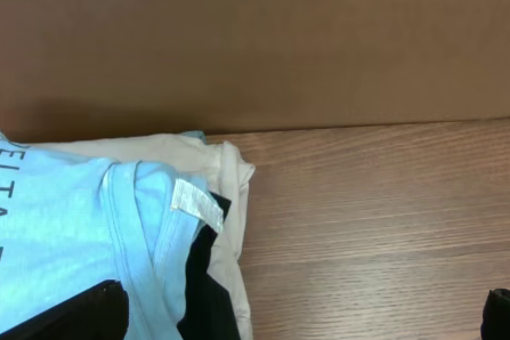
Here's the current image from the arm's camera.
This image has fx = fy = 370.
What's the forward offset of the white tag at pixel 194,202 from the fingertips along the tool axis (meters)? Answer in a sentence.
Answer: The gripper's remaining advance to be level with the white tag at pixel 194,202 is 0.167 m.
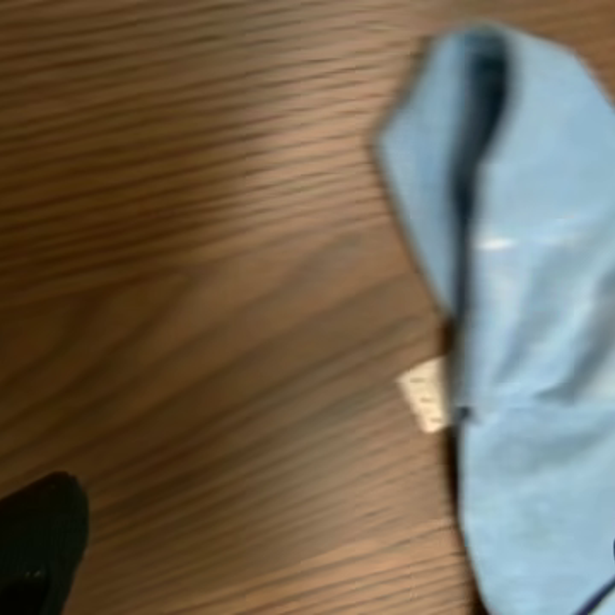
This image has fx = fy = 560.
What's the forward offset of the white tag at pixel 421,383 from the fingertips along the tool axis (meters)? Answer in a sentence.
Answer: The gripper's remaining advance to be level with the white tag at pixel 421,383 is 0.098 m.
